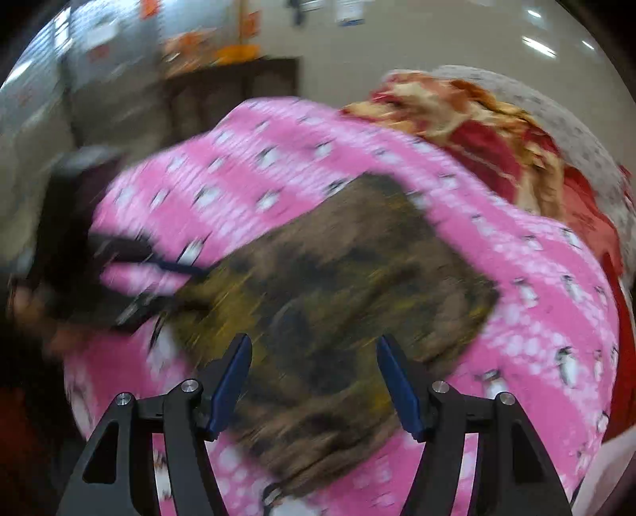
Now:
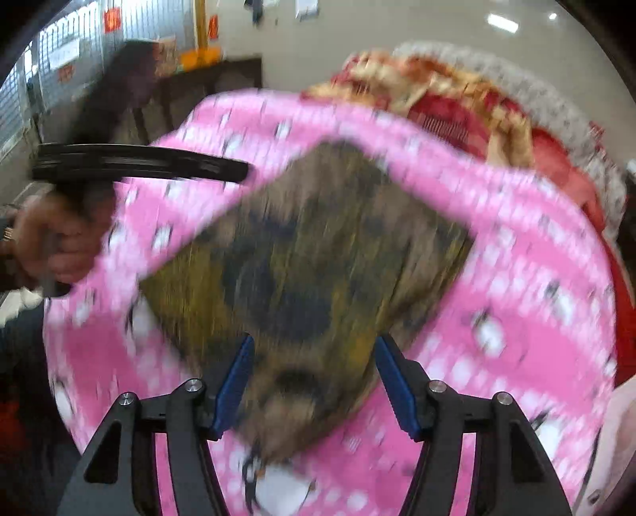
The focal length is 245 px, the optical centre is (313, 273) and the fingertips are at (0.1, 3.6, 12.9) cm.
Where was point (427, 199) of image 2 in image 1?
[459, 248]
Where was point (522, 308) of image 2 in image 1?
[533, 367]
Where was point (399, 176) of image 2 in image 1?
[435, 217]
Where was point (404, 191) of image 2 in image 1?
[438, 236]
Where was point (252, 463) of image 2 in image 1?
[272, 492]
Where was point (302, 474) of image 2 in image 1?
[315, 505]
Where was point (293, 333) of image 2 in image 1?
[323, 380]
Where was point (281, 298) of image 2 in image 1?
[313, 344]
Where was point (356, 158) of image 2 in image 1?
[398, 198]
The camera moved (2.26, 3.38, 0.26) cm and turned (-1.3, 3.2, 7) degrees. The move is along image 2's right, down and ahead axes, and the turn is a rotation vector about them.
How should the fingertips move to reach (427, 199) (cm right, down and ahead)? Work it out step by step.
In image 1: (459, 248)
Lens distortion: too large to triangulate
Depth by eye ≈ 25.9 cm
Right of the camera ≈ 13.5 cm
Down from the camera ≈ -8.7 cm
From the fingertips = (right, down, depth) − fingertips = (13.5, -8.7, 25.9) − (0.1, 3.6, 12.9) = (13.4, -12.3, 13.0) cm
If I closed now, would that point be between the fingertips? no
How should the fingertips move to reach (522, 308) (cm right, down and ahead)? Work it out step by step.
In image 1: (533, 367)
Lens distortion: too large to triangulate
Depth by eye ≈ 16.6 cm
Right of the camera ≈ 19.7 cm
Down from the camera ≈ 3.3 cm
From the fingertips = (right, down, depth) − fingertips = (19.7, 3.3, 16.6) − (0.1, 3.6, 12.9) = (19.6, -0.3, 3.7) cm
If I closed now, would that point be between the fingertips? no
